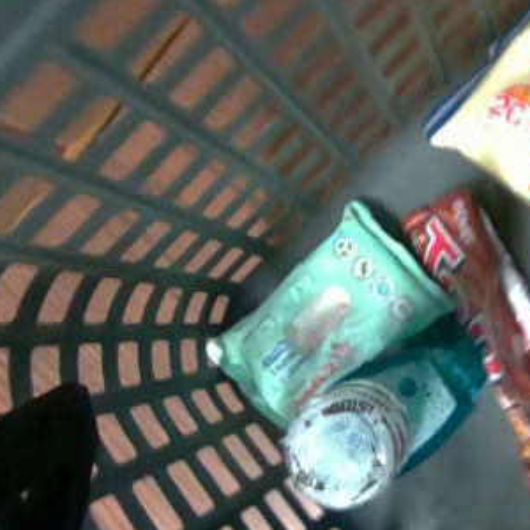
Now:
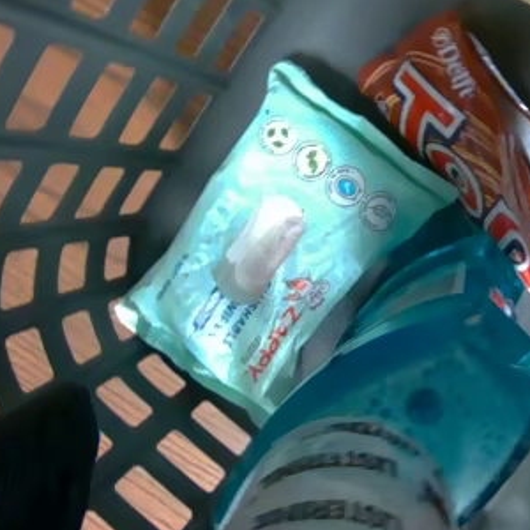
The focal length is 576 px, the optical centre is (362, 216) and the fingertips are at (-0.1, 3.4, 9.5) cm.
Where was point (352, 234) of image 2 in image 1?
[381, 320]
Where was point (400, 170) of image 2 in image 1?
[420, 284]
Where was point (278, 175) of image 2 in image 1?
[340, 273]
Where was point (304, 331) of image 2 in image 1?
[337, 381]
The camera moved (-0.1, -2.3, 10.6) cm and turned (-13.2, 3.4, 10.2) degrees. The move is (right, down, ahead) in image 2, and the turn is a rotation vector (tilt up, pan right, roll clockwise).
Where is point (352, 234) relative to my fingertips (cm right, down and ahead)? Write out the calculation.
In image 1: (381, 320)
Lens distortion: small
With the camera's turn undone = (381, 320) rotated by (13.2, -3.4, -10.2) degrees = (353, 185)
Shift in y = 185 - 234 = -49 px
Pixels from centre = 185 - 216 = -31 px
Depth = (focal length * move down - pixels from centre * move ahead) / shift = (576 * (-2.3) - (-31) * 10.6) / (-49) = (-1324.8 - (-328.6)) / (-49) = -996.2 / (-49) = 20.3 cm
Right of the camera = (x - centre x) * depth / focal length = (352 - 362) * 20.3 / 576 = -0.4 cm
Down from the camera = (y - centre y) * depth / focal length = (234 - 216) * 20.3 / 576 = 0.6 cm
Offset = (right, down, depth) - fingertips = (-0.4, 0.6, 20.3) - (-0.1, 3.4, 9.5) = (-0.3, -2.8, 10.8) cm
If I closed now, would that point be between the fingertips? no
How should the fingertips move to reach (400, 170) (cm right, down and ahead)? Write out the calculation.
In image 1: (420, 284)
Lens distortion: small
With the camera's turn undone = (420, 284) rotated by (13.2, -3.4, -10.2) degrees = (385, 143)
Shift in y = 143 - 170 = -27 px
Pixels from centre = 143 - 216 = -73 px
Depth = (focal length * move down - pixels from centre * move ahead) / shift = (576 * (-2.3) - (-73) * 10.6) / (-27) = (-1324.8 - (-773.8)) / (-27) = -551 / (-27) = 20.4 cm
Right of the camera = (x - centre x) * depth / focal length = (400 - 362) * 20.4 / 576 = 1.3 cm
Down from the camera = (y - centre y) * depth / focal length = (170 - 216) * 20.4 / 576 = -1.6 cm
Offset = (right, down, depth) - fingertips = (1.3, -1.6, 20.4) - (-0.1, 3.4, 9.5) = (1.4, -5.0, 10.9) cm
If I closed now, would that point be between the fingertips? no
